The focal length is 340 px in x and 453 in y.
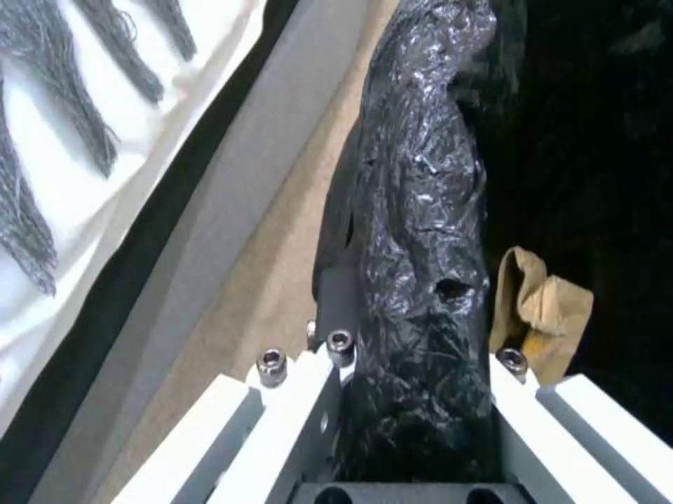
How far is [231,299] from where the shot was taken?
0.60 meters

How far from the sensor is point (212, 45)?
364 mm

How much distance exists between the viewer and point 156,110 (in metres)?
0.33

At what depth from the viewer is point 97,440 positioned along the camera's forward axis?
47.8 centimetres

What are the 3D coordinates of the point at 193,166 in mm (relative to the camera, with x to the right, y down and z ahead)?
(-191, -88, 449)

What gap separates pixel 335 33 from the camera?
2.383 feet

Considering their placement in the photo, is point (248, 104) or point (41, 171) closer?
point (41, 171)

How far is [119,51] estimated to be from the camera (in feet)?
0.93

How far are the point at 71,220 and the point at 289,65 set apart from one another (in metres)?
0.43

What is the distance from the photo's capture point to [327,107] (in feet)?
2.50

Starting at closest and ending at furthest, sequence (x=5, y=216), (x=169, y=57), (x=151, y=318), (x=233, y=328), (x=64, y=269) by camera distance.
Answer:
(x=5, y=216)
(x=64, y=269)
(x=169, y=57)
(x=151, y=318)
(x=233, y=328)

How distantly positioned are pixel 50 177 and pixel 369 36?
29.89 inches

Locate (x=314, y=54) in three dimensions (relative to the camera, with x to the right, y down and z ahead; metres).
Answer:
(-0.048, -0.295, 0.669)

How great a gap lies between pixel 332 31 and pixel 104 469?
2.320 ft

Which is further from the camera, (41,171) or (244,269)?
(244,269)

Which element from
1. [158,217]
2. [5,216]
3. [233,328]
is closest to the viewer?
[5,216]

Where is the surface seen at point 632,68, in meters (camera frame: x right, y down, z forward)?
(0.134, -0.064, 0.155)

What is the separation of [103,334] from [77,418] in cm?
15.5

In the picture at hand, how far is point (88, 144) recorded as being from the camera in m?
0.27

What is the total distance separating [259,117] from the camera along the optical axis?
0.57 metres

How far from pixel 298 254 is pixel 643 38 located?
1.676 feet

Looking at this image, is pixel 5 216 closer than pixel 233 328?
Yes

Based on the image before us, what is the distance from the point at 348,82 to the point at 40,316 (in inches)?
26.76
